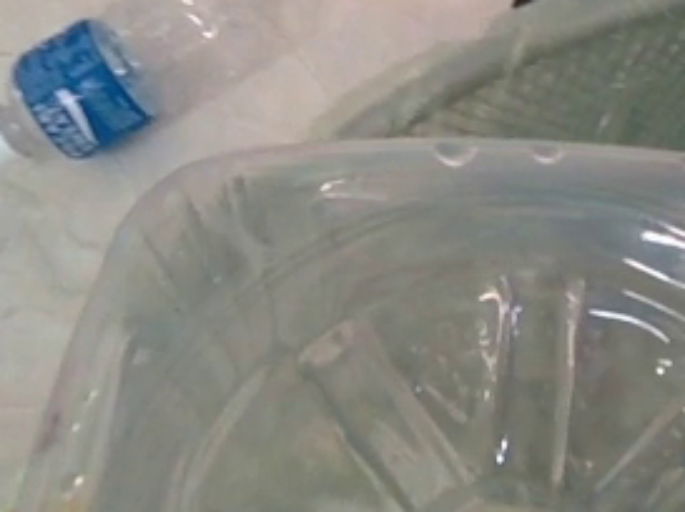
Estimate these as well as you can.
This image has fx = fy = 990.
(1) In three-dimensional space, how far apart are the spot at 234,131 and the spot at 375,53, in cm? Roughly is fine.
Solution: Approx. 9 cm
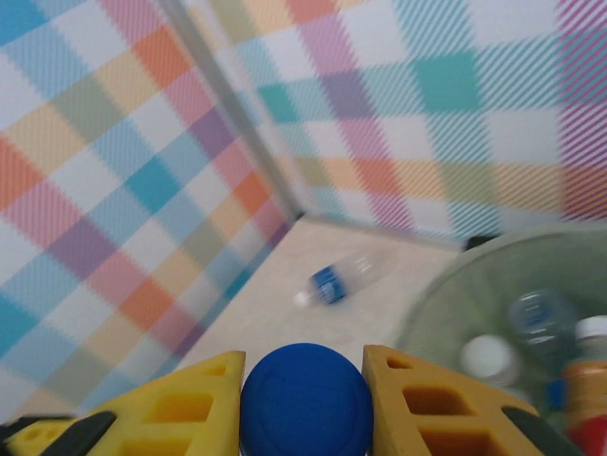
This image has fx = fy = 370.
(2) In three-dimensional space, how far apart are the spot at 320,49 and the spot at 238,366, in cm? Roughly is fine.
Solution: Approx. 60 cm
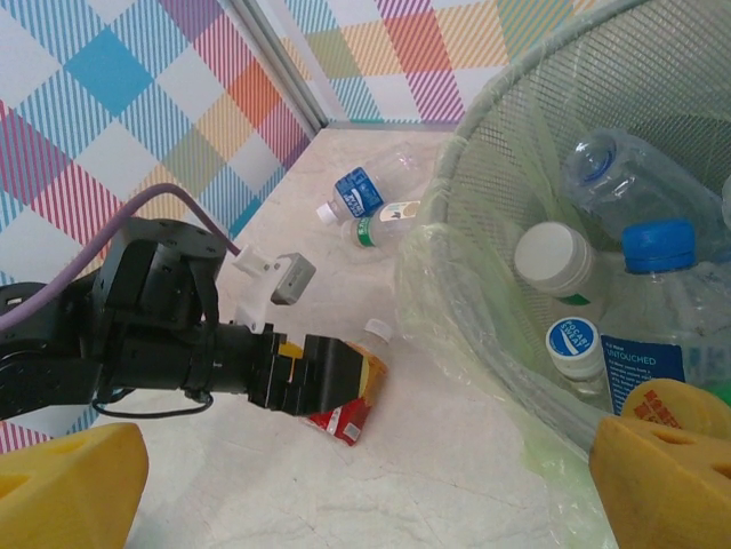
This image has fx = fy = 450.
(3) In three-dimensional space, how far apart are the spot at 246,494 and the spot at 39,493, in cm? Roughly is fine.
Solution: Approx. 48 cm
